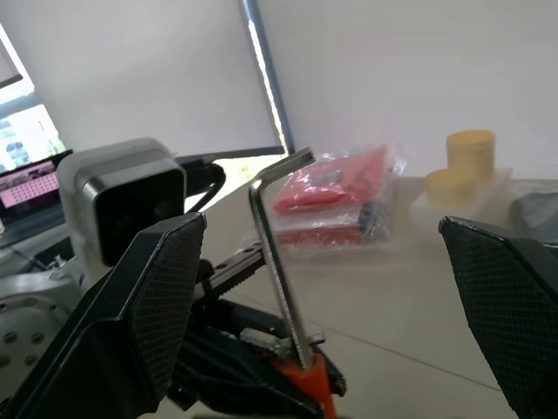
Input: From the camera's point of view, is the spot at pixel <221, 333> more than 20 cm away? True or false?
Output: false
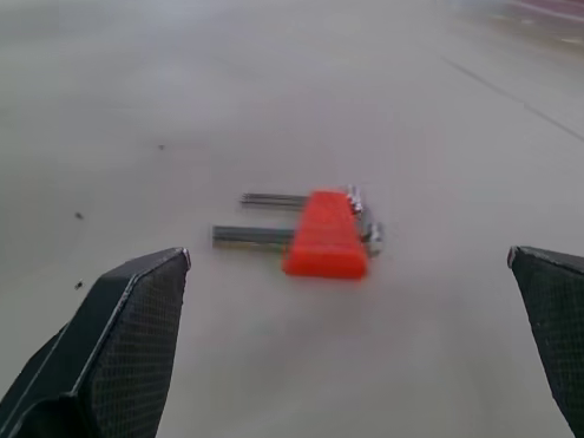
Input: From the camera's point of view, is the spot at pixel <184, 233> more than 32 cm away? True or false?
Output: false
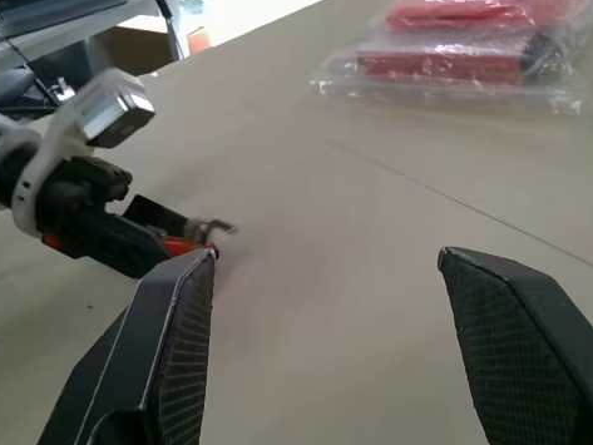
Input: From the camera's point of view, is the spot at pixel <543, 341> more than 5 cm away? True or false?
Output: true
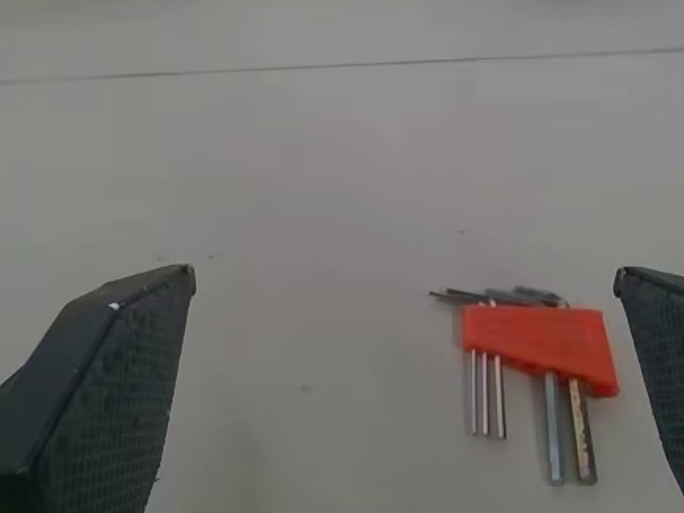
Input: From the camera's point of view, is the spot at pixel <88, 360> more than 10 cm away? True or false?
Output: false
